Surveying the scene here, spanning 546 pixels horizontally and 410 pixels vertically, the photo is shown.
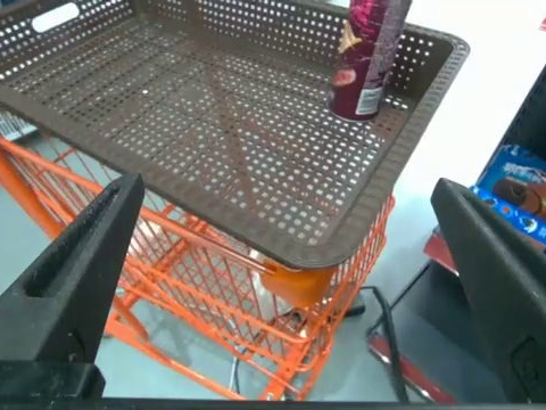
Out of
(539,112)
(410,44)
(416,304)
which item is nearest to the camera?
(410,44)

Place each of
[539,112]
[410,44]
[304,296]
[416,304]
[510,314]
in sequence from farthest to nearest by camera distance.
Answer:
[416,304], [539,112], [410,44], [304,296], [510,314]

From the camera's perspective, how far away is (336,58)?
1.647ft

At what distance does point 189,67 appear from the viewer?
0.522m

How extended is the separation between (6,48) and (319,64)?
0.421 meters

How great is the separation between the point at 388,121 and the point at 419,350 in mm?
790

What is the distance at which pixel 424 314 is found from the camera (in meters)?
1.071

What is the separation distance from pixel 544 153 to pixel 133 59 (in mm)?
737

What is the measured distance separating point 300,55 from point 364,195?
1.055 feet

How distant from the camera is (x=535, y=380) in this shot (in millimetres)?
82

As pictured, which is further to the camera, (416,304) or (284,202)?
(416,304)

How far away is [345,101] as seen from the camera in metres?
0.426

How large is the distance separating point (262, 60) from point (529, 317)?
0.506 metres

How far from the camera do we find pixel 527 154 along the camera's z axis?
0.708 m

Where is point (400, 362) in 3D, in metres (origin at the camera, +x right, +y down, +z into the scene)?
(0.341, 0.421, 0.998)

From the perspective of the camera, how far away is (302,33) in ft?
1.677

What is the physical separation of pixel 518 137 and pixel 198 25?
0.635 metres

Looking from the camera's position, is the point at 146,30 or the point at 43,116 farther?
the point at 146,30

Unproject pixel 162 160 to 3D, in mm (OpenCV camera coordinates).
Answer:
(-121, -49, 403)

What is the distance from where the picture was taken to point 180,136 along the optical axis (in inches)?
17.01

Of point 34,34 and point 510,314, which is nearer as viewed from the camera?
point 510,314

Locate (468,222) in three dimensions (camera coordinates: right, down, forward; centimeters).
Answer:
(5.7, 0.5, 11.1)

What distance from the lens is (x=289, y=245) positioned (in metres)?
0.250
